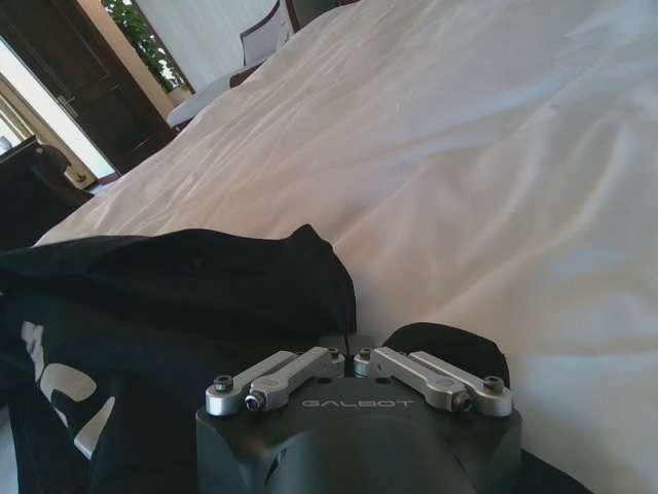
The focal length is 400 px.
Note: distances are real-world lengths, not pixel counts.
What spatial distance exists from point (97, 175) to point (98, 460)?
200.62 inches

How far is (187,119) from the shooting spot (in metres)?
3.657

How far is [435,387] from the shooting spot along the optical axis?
0.118m

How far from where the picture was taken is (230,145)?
647mm

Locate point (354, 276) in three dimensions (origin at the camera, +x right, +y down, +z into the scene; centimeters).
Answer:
(2.0, 1.8, 26.4)

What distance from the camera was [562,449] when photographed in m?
0.143

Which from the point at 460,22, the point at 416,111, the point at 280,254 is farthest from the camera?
the point at 460,22

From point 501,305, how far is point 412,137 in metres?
0.213

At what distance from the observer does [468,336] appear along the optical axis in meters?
0.180

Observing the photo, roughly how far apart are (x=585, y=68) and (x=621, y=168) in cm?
14.9

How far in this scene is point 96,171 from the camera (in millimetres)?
4502

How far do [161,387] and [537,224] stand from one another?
0.747 ft

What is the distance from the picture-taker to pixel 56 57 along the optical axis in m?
3.989

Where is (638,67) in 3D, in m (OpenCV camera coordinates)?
(0.230, -0.133, 0.291)

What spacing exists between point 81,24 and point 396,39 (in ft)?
15.926

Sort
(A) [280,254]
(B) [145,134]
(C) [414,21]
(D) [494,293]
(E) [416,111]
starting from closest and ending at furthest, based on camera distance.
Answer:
1. (D) [494,293]
2. (A) [280,254]
3. (E) [416,111]
4. (C) [414,21]
5. (B) [145,134]

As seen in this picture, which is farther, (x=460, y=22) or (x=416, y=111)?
(x=460, y=22)

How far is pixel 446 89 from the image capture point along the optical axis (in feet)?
1.353

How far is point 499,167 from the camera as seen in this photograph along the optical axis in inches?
11.21

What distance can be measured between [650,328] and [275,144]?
44.7cm

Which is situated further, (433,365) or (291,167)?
(291,167)

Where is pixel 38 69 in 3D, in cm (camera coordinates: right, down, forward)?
(-277.9, -175.0, 387.5)
